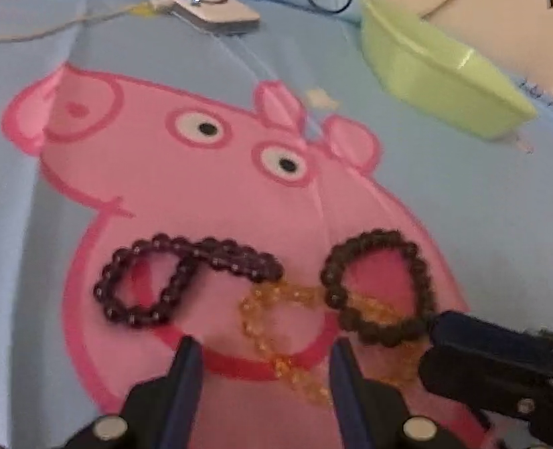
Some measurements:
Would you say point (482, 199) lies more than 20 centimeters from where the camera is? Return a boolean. True
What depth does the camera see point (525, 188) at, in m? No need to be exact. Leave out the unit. 0.33
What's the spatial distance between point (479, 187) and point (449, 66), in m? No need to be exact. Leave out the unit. 0.10
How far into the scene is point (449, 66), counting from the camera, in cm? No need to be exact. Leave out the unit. 29
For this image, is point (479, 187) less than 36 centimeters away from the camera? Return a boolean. True
